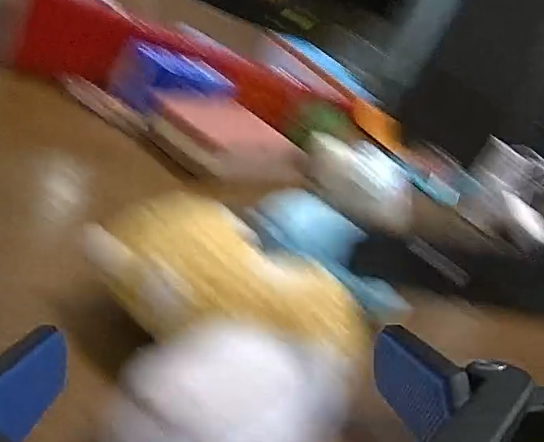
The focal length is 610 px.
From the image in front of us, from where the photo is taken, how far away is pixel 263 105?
519mm

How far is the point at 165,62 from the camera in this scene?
16.91 inches

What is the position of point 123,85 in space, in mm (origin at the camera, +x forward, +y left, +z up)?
(443, 112, 103)

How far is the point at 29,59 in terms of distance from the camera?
41.9 centimetres

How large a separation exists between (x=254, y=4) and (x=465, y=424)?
386.2 cm

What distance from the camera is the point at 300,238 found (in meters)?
0.331

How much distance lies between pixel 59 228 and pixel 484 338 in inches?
11.68

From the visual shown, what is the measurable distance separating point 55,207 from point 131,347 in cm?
9.9

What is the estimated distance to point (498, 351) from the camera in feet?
1.315

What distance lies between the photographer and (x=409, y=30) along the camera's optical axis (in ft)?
8.603

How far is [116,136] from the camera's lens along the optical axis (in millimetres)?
408

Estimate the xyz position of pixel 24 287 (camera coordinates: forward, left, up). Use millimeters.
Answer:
(232, 100, -28)

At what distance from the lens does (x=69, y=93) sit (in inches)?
17.04

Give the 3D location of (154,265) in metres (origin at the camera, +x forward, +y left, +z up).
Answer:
(0.217, 0.042, -0.016)

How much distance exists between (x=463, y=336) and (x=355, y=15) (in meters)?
3.629

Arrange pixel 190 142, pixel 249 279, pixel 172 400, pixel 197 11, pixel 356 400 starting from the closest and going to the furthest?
pixel 172 400
pixel 249 279
pixel 356 400
pixel 190 142
pixel 197 11

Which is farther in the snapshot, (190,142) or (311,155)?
(311,155)

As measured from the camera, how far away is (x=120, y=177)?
1.173ft

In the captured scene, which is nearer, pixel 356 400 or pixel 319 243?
pixel 356 400

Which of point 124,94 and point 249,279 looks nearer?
point 249,279

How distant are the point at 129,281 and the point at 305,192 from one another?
0.279 m

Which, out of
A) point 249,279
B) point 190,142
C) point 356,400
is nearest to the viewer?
point 249,279

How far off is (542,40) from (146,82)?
1.727 feet
